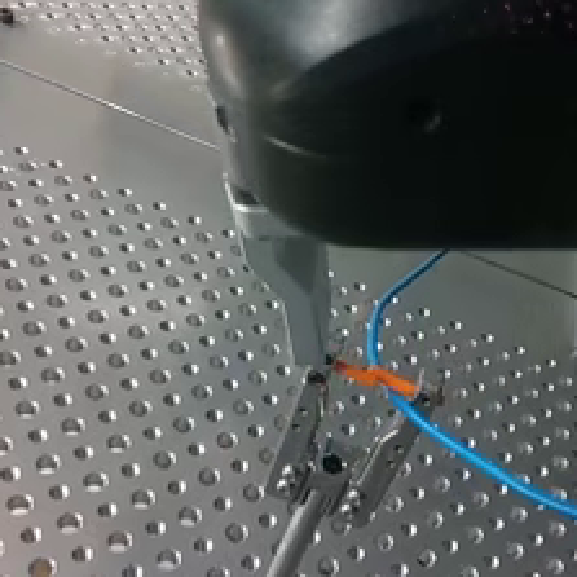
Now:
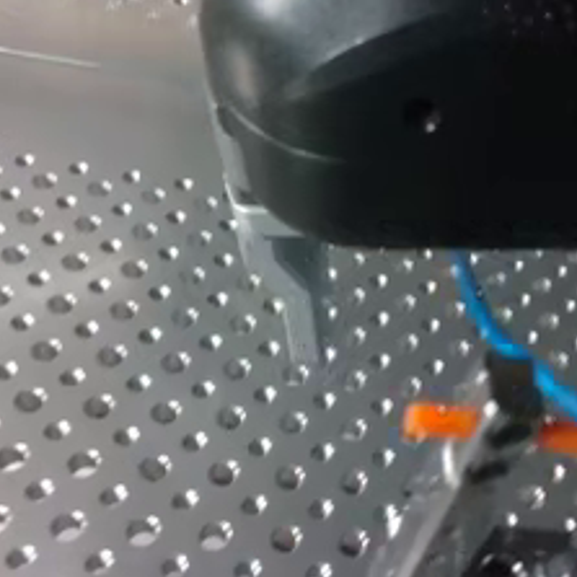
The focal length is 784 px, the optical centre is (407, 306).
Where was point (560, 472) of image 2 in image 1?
[462, 509]
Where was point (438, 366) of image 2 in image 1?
hidden
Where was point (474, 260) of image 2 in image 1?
[452, 349]
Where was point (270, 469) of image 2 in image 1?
[259, 447]
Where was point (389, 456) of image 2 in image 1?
hidden
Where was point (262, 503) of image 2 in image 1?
[247, 466]
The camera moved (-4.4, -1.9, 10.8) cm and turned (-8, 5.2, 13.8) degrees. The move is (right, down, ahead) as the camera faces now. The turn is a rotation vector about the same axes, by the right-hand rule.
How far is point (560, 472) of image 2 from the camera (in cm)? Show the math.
Match in image 1: (462, 509)
Lens distortion: small
Without the rotation = (462, 509) rotated by (8, -5.2, -13.8) degrees = (423, 386)
Shift in x = 423 − 560 = -137 px
Pixels from centre = 423 − 407 = 16 px
Depth = (focal length × move right − pixels from centre × move ahead) / shift = (784 × (-4.4) − 16 × 10.8) / (-137) = (-3449.6 − 172.8) / (-137) = -3622.4 / (-137) = 26.4 cm
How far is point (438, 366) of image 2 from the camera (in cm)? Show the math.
Match in image 1: hidden, so can't triangulate
Depth by eye ≈ 28.9 cm
